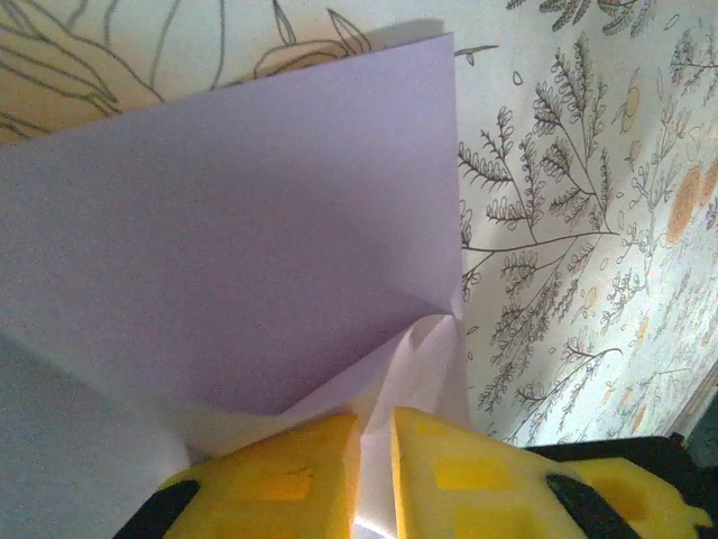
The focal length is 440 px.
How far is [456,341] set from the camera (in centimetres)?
11.1

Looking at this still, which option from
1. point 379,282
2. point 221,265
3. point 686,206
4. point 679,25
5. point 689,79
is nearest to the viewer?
point 221,265

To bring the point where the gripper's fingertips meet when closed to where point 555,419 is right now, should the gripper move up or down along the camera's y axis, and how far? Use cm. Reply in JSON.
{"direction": "down", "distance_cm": 2.8}

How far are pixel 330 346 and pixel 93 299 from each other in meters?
0.041

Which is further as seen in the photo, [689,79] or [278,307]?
[689,79]

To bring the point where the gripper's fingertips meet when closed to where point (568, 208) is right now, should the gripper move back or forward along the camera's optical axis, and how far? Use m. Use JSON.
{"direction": "forward", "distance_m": 0.036}

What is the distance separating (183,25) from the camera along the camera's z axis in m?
0.050

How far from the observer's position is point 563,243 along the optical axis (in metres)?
0.136

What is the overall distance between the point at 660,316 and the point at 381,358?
0.232 metres

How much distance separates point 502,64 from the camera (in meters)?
0.090

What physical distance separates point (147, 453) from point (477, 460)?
0.167 ft

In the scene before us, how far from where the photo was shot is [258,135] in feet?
0.197

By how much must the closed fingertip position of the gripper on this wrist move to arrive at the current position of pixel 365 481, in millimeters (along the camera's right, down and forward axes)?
(-1, 15, 8)

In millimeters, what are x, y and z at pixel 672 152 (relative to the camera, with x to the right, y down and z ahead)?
(128, -49, 179)

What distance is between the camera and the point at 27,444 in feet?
0.172

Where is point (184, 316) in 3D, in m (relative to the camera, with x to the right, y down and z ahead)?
(-0.025, 0.006, 0.061)

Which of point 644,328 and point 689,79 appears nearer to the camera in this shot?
point 689,79

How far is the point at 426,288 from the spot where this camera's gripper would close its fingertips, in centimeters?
3.3

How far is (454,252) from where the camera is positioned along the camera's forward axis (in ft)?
0.323

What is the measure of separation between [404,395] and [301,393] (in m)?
0.030

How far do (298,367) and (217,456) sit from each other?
0.019 metres

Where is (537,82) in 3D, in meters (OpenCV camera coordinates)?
(0.041, -0.043, 0.100)

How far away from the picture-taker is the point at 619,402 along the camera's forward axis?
24.9 centimetres

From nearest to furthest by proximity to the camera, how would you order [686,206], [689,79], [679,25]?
[679,25] < [689,79] < [686,206]

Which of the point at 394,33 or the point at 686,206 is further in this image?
the point at 686,206

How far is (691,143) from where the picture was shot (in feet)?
0.630

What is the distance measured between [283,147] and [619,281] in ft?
0.561
